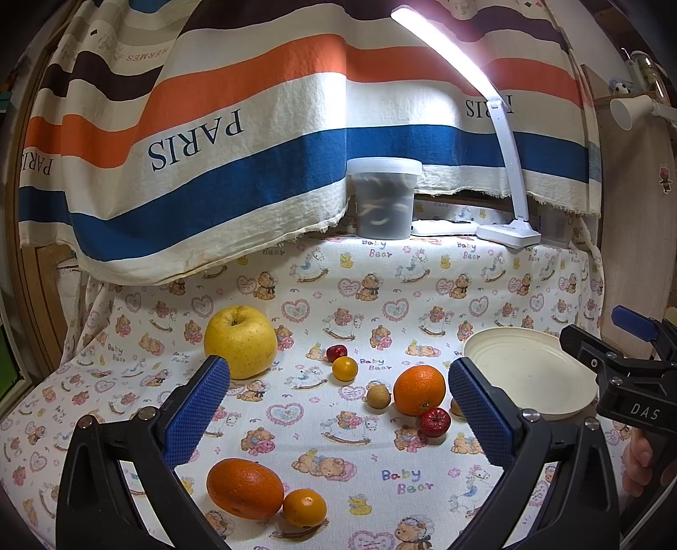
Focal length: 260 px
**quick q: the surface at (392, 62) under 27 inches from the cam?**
Yes

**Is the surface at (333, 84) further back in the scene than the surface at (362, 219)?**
No

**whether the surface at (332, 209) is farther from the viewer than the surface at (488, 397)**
Yes

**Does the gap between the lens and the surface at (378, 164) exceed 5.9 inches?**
Yes

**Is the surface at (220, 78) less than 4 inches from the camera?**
No

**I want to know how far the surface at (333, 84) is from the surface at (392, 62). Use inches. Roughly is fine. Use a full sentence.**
Going straight from the surface at (333, 84) to the surface at (392, 62) covers 6 inches.

